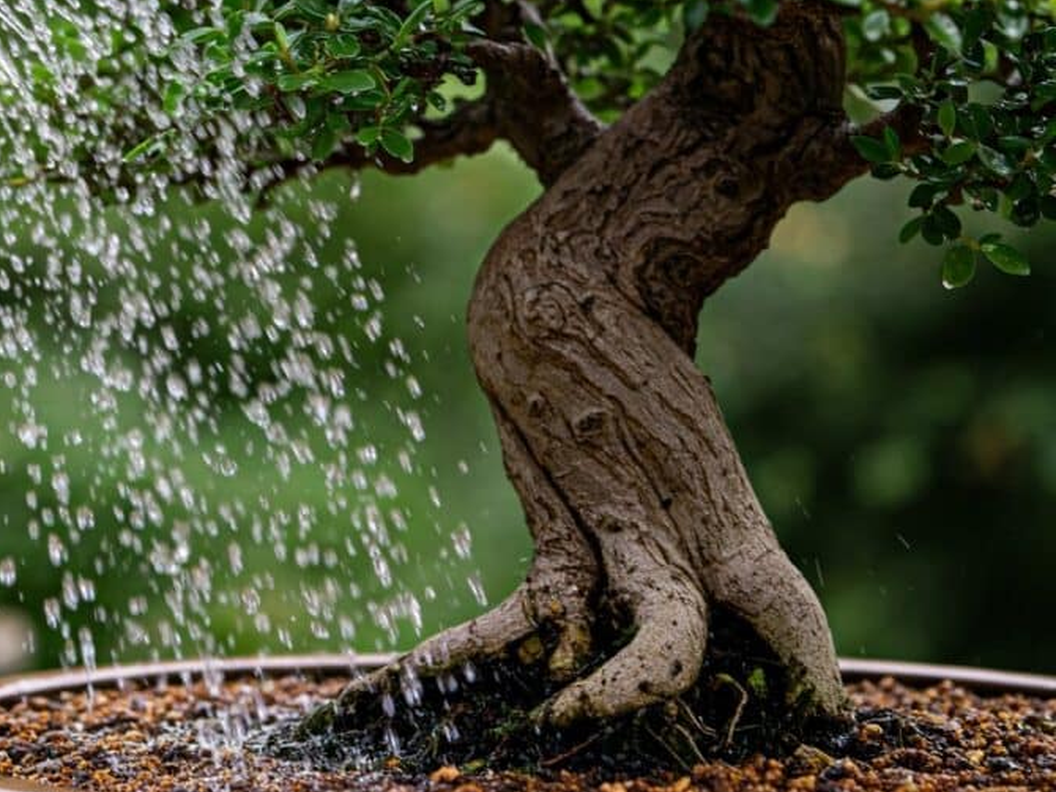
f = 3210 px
Query: distance from camera to the point at (613, 284)? Report lengths in millimeters.
Result: 943 millimeters
Query: Please report the distance between the lens and the exposed root at pixel (544, 740). Report lengths in millimeters.
Result: 885 millimeters
Query: Checking: how far is the point at (613, 284) from the exposed root at pixel (544, 740)? Report lengths in millimeters.
Result: 137 millimeters
Query: Let me know whether the point at (63, 33) is farther from the camera than 700 millimeters. Answer yes or no.
Result: yes
Query: Find the depth of the point at (358, 52). Report lengths in millimeters.
Result: 894 millimeters
